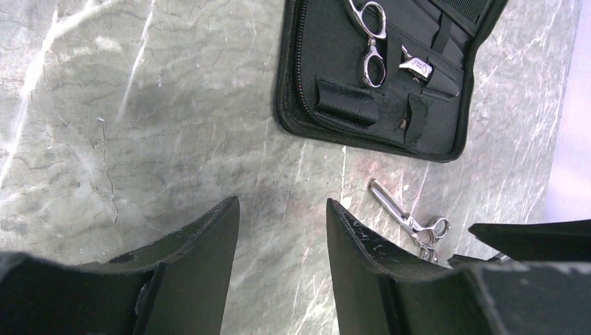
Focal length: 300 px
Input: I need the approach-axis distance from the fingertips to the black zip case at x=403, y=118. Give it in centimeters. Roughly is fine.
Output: Roughly 10 centimetres.
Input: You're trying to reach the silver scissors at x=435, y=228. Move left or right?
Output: I'm going with right.
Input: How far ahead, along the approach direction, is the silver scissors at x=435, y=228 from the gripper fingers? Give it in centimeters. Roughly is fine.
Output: Around 7 centimetres to go.
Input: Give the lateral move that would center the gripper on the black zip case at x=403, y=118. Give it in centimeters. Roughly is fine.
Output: Probably 9 centimetres right.
